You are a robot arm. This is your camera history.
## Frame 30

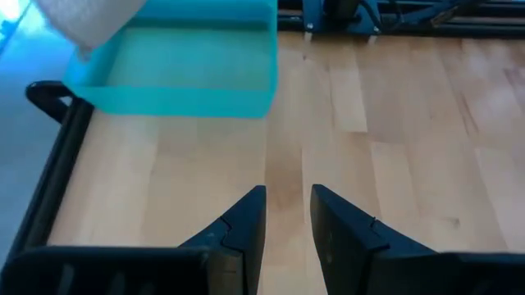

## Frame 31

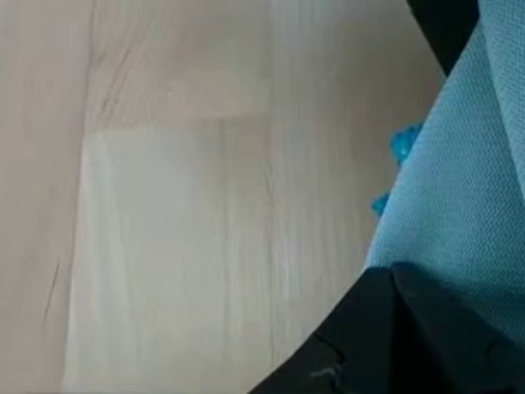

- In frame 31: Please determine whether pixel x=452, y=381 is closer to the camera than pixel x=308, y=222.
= yes
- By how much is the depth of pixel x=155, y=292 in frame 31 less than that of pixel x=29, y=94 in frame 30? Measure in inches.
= 8.3
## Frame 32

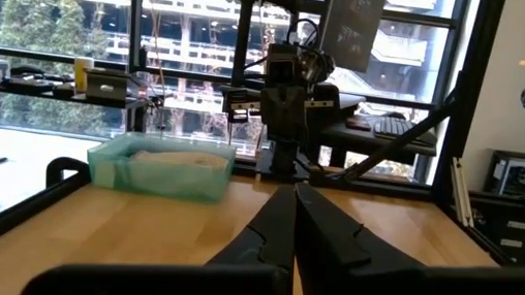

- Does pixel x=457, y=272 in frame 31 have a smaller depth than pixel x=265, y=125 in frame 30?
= yes
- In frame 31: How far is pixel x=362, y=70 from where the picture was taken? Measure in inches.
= 5.0
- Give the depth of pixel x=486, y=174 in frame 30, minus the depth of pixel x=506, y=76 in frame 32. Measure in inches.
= -106.5
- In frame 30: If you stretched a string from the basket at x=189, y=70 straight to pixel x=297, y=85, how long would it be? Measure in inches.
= 6.3
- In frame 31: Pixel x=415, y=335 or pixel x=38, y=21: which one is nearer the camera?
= pixel x=415, y=335
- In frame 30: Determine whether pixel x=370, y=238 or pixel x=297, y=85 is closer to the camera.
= pixel x=370, y=238
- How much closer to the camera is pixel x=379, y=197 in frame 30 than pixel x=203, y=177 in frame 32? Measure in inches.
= 10.7
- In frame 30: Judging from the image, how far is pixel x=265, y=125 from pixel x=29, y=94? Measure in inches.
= 12.0
